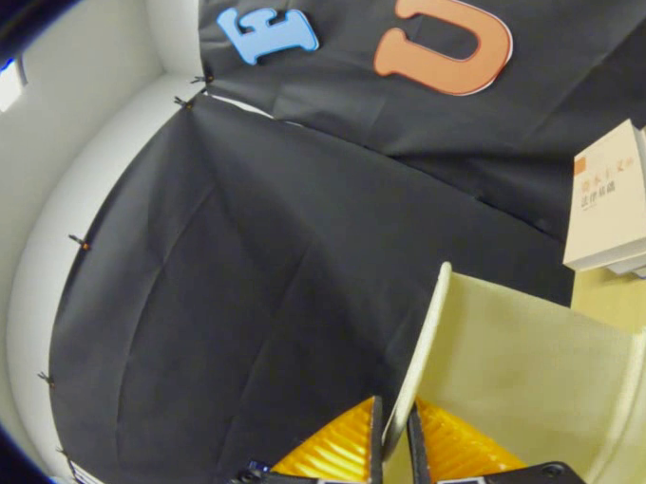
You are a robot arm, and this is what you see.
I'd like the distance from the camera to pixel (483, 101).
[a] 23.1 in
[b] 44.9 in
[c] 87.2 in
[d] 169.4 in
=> [a]
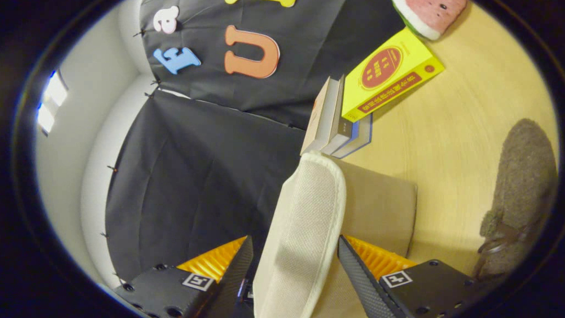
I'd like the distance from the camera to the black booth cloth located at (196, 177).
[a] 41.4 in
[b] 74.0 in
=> [a]
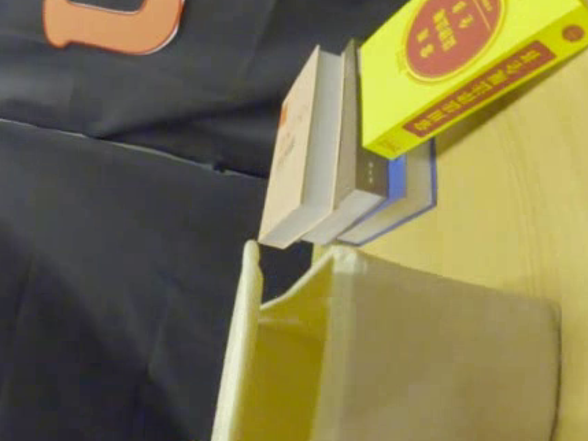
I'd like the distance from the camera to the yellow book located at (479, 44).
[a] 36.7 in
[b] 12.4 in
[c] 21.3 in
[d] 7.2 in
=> [b]
